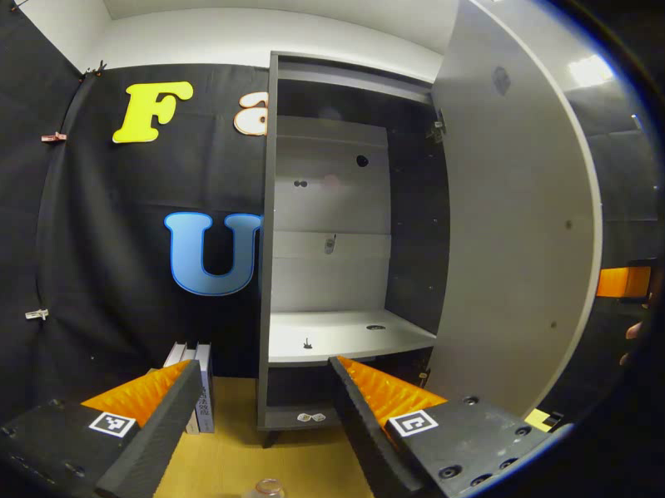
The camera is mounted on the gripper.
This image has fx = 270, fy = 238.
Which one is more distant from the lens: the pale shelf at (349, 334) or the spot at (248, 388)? the spot at (248, 388)
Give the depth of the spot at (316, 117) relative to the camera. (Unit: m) 0.658 meters
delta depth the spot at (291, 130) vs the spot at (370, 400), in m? 0.544 meters
